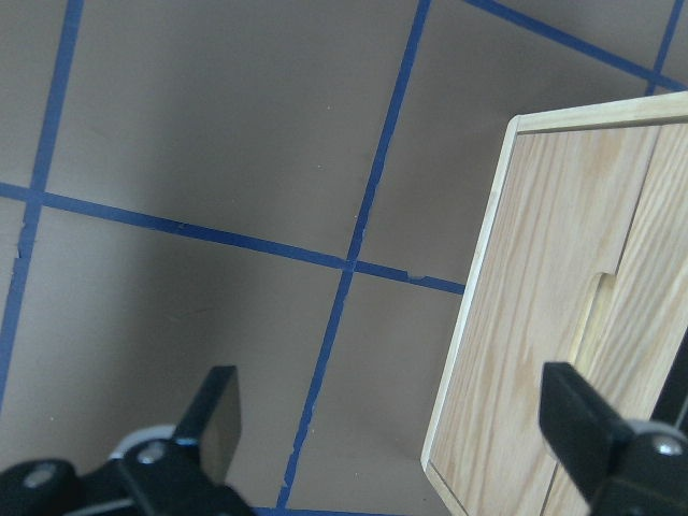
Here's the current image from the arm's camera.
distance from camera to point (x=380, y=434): 18.2 inches
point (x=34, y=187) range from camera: 13.8 inches
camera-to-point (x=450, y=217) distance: 17.2 inches
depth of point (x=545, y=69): 17.0 inches
